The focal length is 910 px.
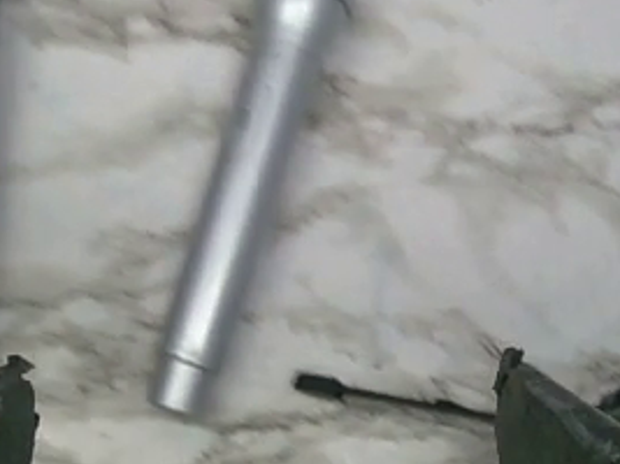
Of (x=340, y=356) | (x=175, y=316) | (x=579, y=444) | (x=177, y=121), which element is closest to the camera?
(x=579, y=444)

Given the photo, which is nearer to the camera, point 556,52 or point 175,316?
point 175,316

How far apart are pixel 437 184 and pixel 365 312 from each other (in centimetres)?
7.3

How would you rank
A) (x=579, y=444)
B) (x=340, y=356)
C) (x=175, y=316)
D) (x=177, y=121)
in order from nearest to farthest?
(x=579, y=444) < (x=175, y=316) < (x=340, y=356) < (x=177, y=121)

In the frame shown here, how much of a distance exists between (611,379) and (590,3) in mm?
197

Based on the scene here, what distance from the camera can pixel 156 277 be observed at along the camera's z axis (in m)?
0.417

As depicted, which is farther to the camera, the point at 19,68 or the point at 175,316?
the point at 19,68

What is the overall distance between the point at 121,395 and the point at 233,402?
4.9 centimetres

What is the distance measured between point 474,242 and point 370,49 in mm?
111

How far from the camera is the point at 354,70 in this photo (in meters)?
0.457

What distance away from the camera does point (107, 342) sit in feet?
1.332

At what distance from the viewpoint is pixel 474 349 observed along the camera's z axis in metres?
0.418

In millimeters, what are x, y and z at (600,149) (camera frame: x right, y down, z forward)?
(144, -40, 454)

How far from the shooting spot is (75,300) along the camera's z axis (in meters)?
0.411

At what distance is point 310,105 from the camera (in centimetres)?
44.9

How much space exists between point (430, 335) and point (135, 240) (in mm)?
143

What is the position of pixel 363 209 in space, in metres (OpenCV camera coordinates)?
(0.025, -0.010, 0.435)

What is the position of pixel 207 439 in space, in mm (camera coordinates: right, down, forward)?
(-45, 91, 396)

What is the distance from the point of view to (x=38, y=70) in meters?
0.444

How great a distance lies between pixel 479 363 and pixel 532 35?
6.83 inches

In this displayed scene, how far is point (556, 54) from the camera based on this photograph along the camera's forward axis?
1.538ft

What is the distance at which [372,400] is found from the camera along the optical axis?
1.323ft

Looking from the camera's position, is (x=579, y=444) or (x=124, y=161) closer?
(x=579, y=444)
